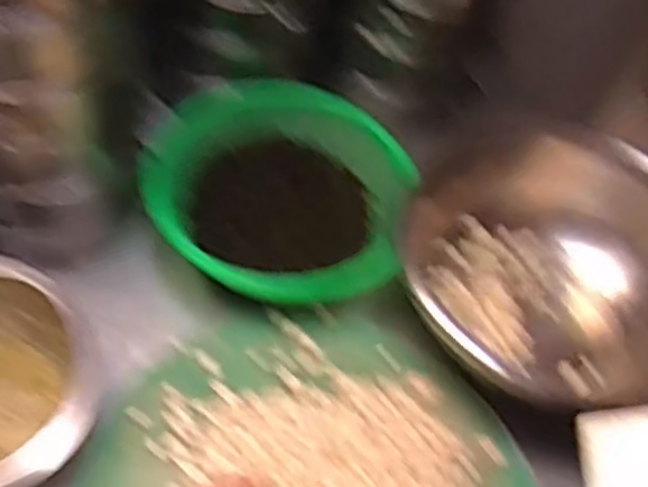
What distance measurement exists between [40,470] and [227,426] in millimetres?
167

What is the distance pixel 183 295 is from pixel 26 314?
159 mm

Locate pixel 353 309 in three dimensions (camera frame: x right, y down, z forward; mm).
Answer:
(29, 67, 806)

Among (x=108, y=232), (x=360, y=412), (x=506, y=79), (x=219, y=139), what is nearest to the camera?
(x=360, y=412)

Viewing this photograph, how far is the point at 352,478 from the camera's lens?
654 mm

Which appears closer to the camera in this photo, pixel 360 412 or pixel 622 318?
pixel 360 412

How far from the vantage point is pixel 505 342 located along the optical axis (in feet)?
2.728

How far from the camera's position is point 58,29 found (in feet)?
2.067

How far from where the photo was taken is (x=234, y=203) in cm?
85.8

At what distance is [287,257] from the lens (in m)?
0.821

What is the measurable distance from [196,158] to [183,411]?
31.1cm

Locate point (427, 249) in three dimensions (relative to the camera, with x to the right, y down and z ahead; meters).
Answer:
(0.109, 0.008, 0.866)

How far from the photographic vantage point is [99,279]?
2.590 ft

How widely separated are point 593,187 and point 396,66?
253 millimetres

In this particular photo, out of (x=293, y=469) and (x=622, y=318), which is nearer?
(x=293, y=469)

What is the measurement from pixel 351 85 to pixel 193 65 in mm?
200

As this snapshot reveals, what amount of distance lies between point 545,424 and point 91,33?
53.1 centimetres

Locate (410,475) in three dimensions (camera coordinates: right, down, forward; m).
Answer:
(0.074, 0.199, 0.672)

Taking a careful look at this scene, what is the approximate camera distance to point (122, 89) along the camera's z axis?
0.734m

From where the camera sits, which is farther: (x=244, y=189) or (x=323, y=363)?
(x=244, y=189)

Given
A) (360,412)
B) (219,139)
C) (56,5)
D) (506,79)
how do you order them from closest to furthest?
(56,5) → (360,412) → (219,139) → (506,79)

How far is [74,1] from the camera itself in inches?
24.54

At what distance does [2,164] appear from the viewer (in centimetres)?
70.0
